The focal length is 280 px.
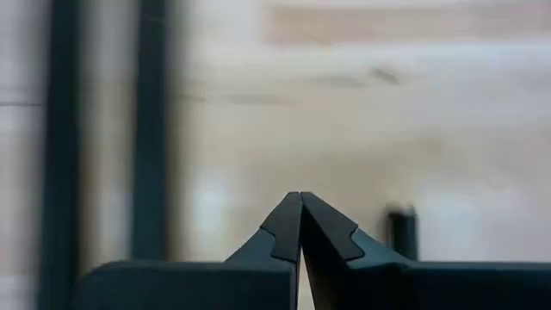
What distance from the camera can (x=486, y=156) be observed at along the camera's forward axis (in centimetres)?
14.2

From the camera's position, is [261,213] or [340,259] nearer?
[340,259]

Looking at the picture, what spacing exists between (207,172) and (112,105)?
0.068m

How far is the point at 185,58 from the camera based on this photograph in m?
0.160

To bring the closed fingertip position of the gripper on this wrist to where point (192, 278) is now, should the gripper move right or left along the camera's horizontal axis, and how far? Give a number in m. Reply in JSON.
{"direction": "left", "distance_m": 0.021}

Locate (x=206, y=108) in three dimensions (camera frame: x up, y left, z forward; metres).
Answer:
(0.027, 0.040, 0.158)

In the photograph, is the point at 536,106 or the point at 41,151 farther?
the point at 41,151

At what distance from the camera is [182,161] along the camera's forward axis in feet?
0.521

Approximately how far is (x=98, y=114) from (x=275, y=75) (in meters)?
0.105

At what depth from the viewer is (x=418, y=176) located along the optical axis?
0.145 m

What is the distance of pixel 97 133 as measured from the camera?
0.524 ft

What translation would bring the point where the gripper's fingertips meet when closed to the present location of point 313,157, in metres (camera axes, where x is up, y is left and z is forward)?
(0.019, -0.010, 0.042)

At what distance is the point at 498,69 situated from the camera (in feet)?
0.464

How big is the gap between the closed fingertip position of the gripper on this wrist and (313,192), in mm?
43

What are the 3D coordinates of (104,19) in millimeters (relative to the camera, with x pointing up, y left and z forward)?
(80, 100, 160)

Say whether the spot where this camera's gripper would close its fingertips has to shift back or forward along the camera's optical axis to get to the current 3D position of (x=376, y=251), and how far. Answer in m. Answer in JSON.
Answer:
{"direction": "back", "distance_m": 0.048}

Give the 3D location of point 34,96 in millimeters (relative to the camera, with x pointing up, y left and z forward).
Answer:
(36, 144, 163)

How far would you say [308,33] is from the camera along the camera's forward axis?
152mm

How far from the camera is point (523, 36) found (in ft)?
0.461

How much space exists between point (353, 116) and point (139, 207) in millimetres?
130

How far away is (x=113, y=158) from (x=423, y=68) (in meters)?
0.178

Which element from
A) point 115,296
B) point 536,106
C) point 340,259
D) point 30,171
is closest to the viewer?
point 115,296

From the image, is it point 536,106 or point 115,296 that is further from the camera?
point 536,106

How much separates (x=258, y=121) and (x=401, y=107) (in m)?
0.077

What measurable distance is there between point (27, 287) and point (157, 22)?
0.171 meters

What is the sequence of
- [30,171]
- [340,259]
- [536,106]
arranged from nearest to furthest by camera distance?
[340,259] → [536,106] → [30,171]

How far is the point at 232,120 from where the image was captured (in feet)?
0.513
